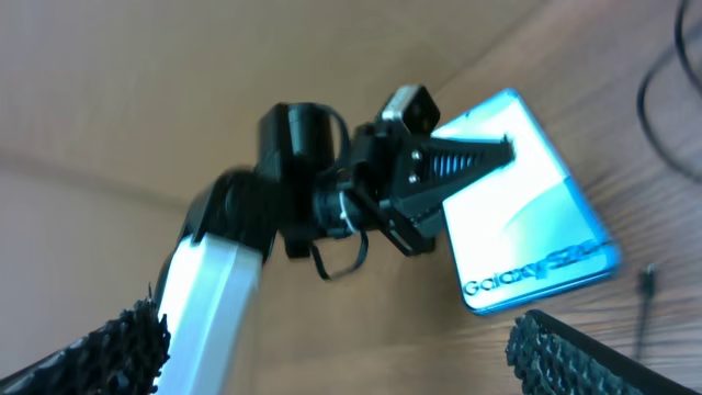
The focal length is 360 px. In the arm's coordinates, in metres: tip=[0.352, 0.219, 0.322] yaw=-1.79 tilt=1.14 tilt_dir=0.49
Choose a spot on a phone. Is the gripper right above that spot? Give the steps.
Phone: pixel (534, 247)
Spot straight below the gripper: (700, 322)
Gap right in the picture ≈ -0.008 m
Gap up in the picture ≈ 0.036 m
Picture right, in the arm's axes = (cos(yaw), sin(yaw)) = (cos(-1.79), sin(-1.79)) = (-0.217, -0.976)
Picture up, in the arm's axes = (-sin(yaw), cos(yaw)) = (0.976, -0.217)
Move = gap right · picture right + gap up · picture up = -0.008 · (-0.217, -0.976) + 0.036 · (0.976, -0.217) = (0.037, 0.000) m
Target = tip + move = (0.352, 0.219) + (0.037, 0.000) = (0.389, 0.219) m
Distance to move = √(0.037² + 0.000²) = 0.037 m
Lined up (within 0.02 m)? 0.037 ≥ 0.02, so no
